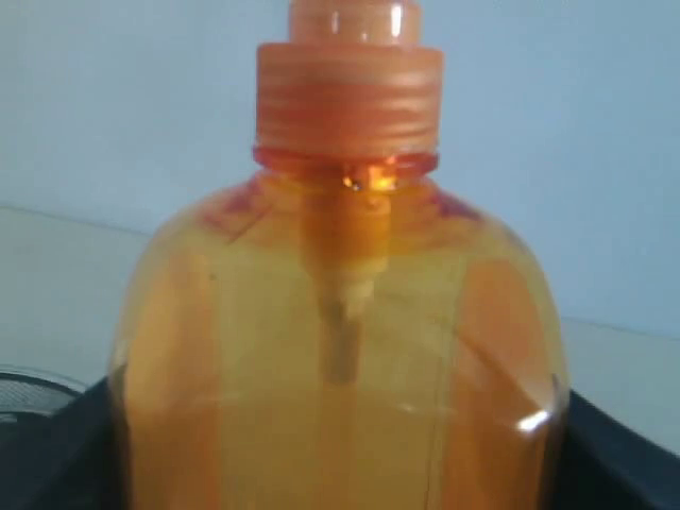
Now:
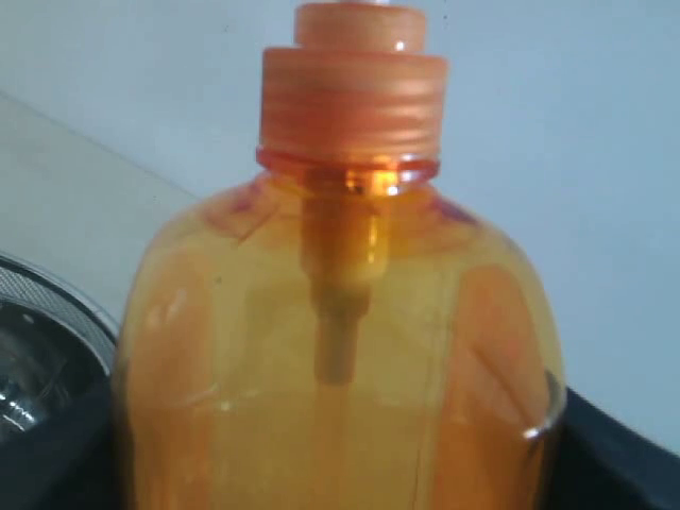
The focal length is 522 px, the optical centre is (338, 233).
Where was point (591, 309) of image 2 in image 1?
[617, 240]
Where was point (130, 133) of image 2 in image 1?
[117, 205]
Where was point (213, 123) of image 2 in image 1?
[189, 172]
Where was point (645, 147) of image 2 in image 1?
[616, 59]
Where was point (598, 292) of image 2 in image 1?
[619, 220]
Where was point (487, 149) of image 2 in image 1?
[457, 112]
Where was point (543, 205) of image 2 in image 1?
[532, 150]
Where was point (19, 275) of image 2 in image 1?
[11, 385]
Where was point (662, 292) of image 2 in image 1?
out of view
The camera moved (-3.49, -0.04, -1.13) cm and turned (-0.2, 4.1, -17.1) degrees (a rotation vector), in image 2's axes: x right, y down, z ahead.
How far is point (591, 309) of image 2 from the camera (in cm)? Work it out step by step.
In image 1: (617, 240)
Lens distortion: small
Without the rotation = (617, 240) rotated by (0.2, -4.1, 17.1) degrees = (558, 312)
Parallax in x = 558 − 591 = -33 px
Pixels from centre = 558 − 338 = 220 px
Depth = (focal length × move right − pixels from centre × move ahead) ÷ parallax = (522 × (-3.49) − 220 × (-1.13)) ÷ (-33) = (-1821.78 − (-248.6)) ÷ (-33) = -1573.18 ÷ (-33) = 47.7 cm
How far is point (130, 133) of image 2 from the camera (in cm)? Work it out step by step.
In image 1: (117, 205)
Lens distortion: small
Without the rotation = (117, 205) rotated by (0.2, -4.1, 17.1) degrees = (91, 131)
Parallax in x = 91 − 130 = -39 px
Pixels from centre = 91 − 338 = -247 px
Depth = (focal length × move right − pixels from centre × move ahead) ÷ parallax = (522 × (-3.49) − (-247) × (-1.13)) ÷ (-39) = (-1821.78 − 279.11) ÷ (-39) = -2100.89 ÷ (-39) = 53.9 cm
